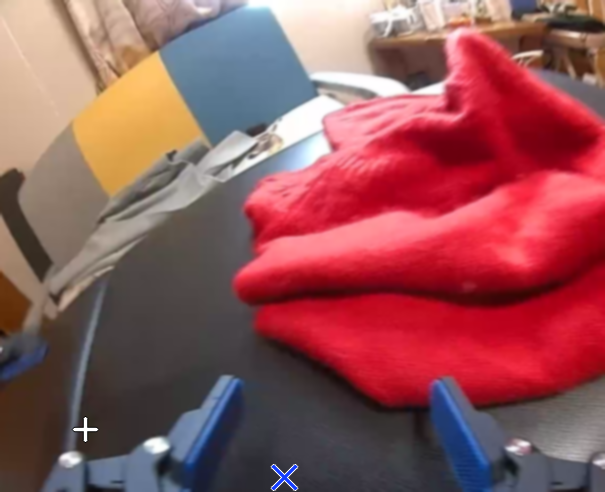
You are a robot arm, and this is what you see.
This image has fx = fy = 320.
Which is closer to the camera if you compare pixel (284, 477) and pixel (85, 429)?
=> Pixel (284, 477), I think.
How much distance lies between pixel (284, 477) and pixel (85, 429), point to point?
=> 25.7 cm
